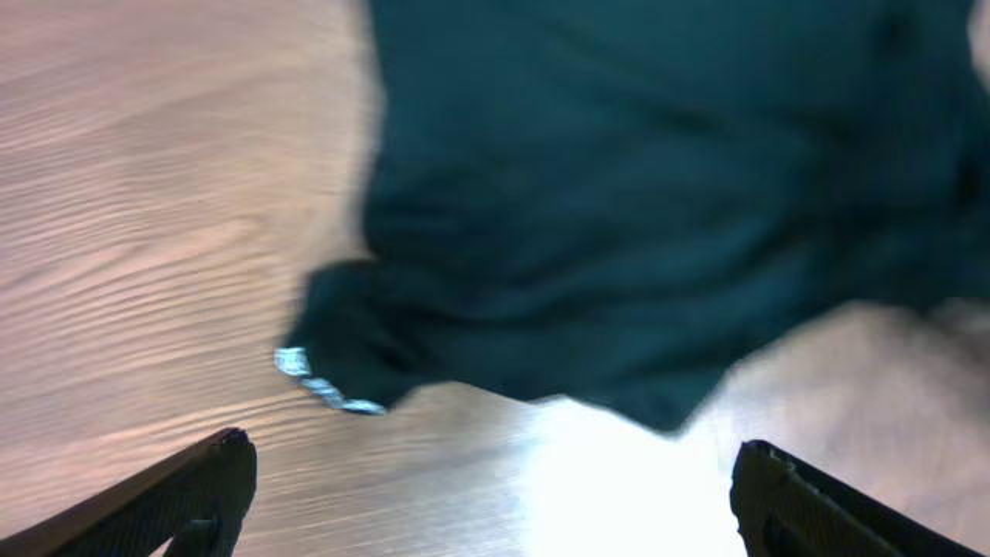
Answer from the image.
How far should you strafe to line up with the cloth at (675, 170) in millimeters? right by 117
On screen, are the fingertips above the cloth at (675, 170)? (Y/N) N
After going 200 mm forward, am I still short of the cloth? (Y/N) Y
